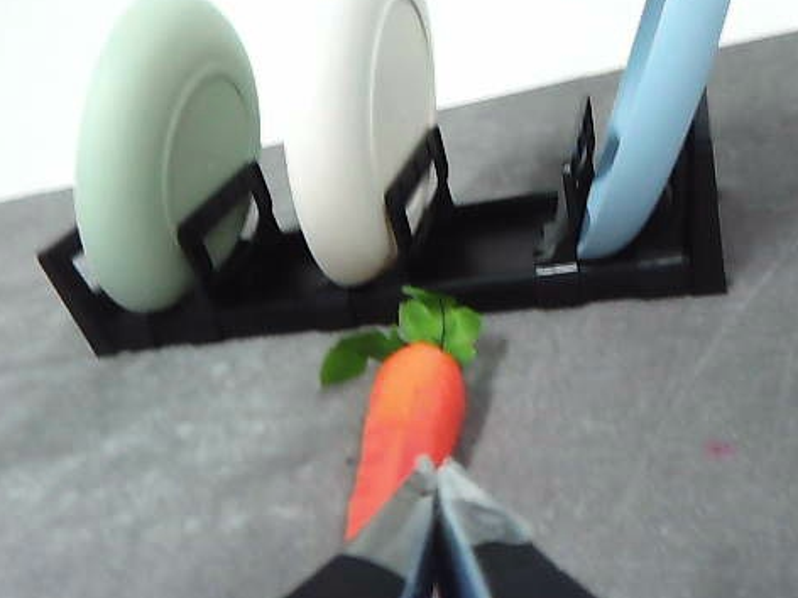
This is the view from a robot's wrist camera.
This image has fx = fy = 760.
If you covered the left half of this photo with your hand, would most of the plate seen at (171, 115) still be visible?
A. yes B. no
B

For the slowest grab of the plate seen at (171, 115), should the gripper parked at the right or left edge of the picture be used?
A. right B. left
A

